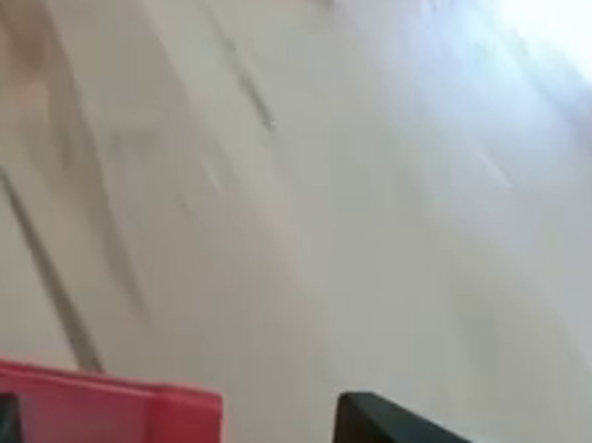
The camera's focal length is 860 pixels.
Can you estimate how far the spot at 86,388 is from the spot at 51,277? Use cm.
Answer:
3.2 cm
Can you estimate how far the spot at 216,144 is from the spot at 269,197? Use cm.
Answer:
1.3 cm
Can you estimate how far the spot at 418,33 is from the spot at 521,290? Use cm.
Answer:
5.3 cm
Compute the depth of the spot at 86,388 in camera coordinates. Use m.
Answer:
0.098 m
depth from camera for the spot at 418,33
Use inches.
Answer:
6.8 in
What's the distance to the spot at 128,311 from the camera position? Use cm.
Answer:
12.7 cm
